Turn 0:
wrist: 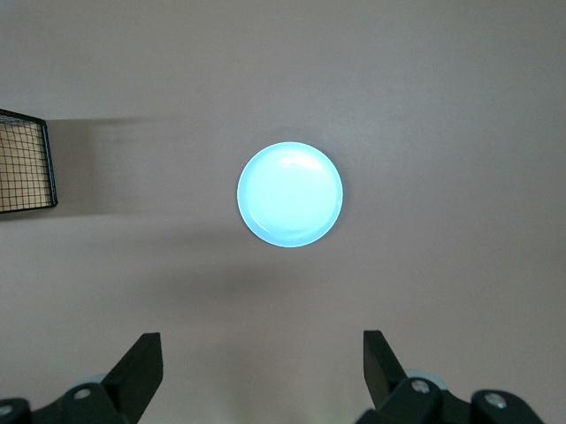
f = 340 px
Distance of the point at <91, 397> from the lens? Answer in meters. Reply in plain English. It's 0.102 meters away.
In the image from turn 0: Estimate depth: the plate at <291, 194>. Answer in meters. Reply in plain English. Depth: 0.615 meters.
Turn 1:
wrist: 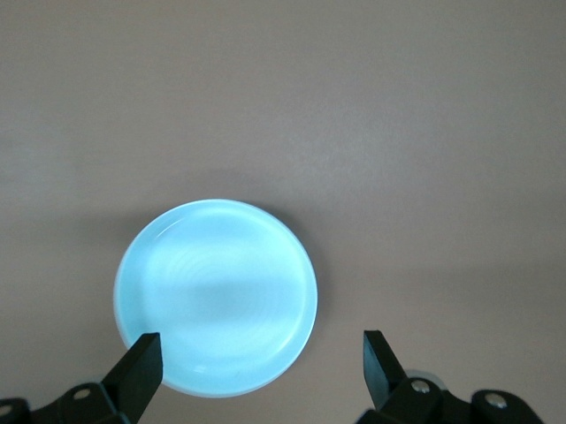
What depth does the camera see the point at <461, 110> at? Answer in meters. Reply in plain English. Roughly 0.323 meters.
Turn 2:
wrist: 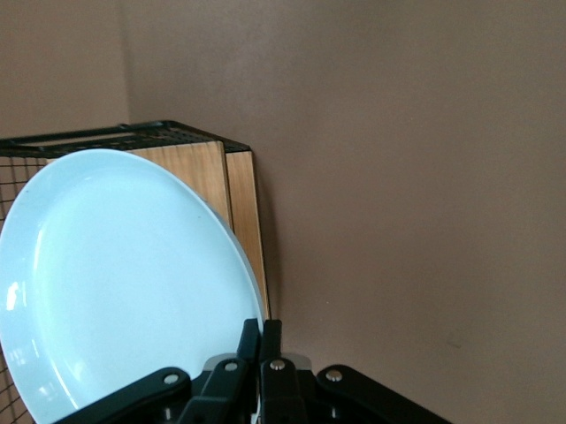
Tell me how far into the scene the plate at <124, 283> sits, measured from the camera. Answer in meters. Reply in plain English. Depth: 0.200 meters.
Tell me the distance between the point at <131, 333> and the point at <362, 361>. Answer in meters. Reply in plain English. ~0.354 meters
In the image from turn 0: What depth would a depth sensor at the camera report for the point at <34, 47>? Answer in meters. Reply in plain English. 0.596 meters from the camera.
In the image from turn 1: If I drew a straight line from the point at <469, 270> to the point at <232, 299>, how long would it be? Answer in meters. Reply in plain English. It's about 0.234 meters.
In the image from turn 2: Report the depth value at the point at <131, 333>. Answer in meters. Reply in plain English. 0.201 meters.
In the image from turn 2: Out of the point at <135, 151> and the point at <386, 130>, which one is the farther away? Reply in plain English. The point at <386, 130>, by depth.
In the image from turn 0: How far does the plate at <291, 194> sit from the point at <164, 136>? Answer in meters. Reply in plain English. It comes to 0.250 meters.
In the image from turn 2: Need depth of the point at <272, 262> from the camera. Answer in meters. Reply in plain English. Its depth is about 0.450 meters.
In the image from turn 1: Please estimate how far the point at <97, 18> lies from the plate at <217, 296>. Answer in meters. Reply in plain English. Roughly 0.279 meters in a straight line.
